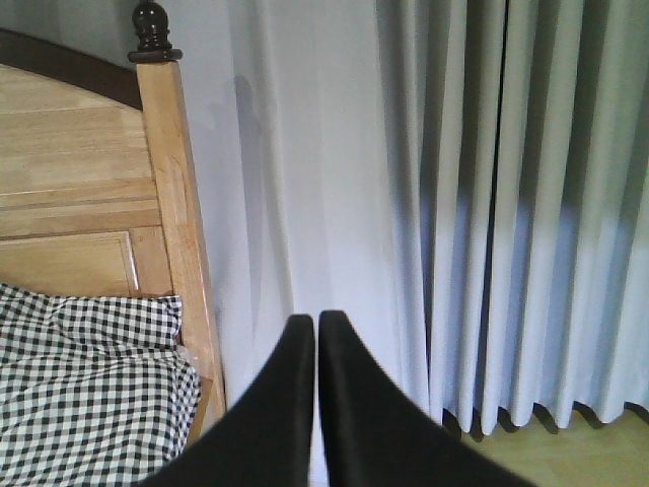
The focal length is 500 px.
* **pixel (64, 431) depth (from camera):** 74.2cm
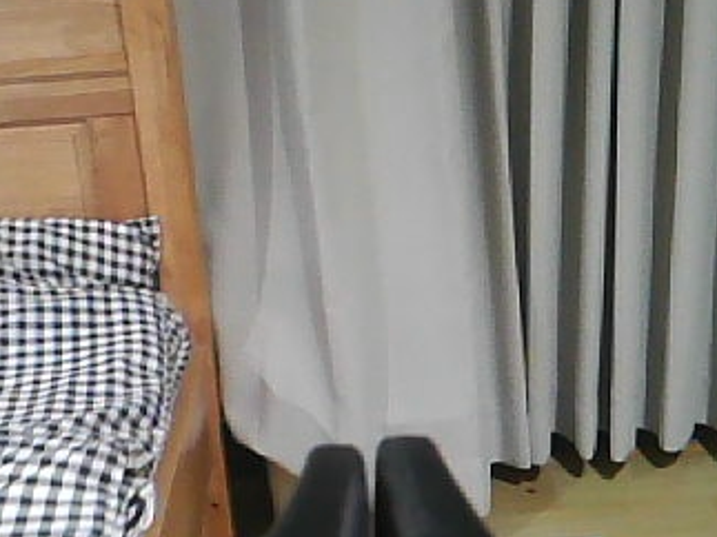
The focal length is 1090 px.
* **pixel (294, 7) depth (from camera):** 138.6cm
